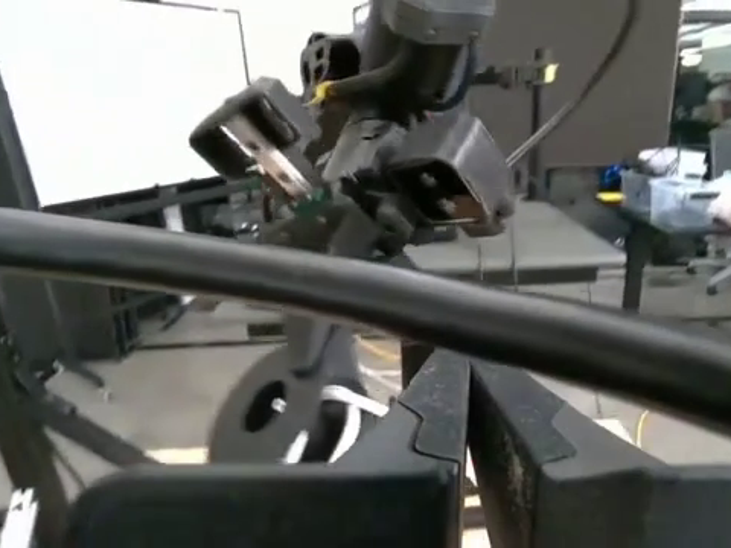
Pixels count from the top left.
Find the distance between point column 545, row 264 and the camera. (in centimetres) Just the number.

87.8

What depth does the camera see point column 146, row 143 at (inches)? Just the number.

105.1

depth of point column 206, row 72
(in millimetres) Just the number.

2866

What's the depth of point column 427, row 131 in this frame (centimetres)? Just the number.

24.8

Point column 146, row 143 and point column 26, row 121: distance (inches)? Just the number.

20.5

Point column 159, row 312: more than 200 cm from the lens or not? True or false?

true

